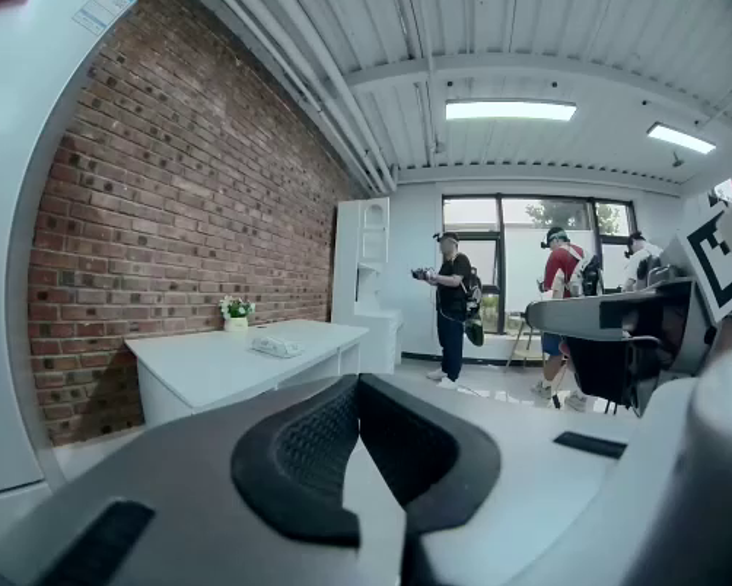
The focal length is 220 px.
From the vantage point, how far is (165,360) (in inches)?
20.81

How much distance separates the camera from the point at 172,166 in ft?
2.17

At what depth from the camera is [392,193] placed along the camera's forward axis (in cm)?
327.2

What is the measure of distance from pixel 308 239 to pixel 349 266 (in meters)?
0.50

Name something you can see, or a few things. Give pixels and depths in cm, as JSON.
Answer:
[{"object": "desk", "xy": [247, 347], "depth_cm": 83.5}]

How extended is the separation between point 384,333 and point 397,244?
65.20 inches

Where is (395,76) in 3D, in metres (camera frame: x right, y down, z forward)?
(0.263, -1.668, 1.244)

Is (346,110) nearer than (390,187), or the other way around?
(346,110)

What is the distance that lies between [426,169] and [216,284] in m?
3.25

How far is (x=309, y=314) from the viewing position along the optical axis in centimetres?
190.4

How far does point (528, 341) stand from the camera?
8.460 feet

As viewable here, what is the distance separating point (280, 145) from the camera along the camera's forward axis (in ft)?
4.26

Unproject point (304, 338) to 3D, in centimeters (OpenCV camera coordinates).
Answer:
(-31.7, 24.1, 110.7)

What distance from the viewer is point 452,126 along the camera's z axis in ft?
6.80

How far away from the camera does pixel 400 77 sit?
1.25 metres

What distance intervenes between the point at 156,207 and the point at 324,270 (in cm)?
153.4

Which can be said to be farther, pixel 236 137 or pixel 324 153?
pixel 324 153
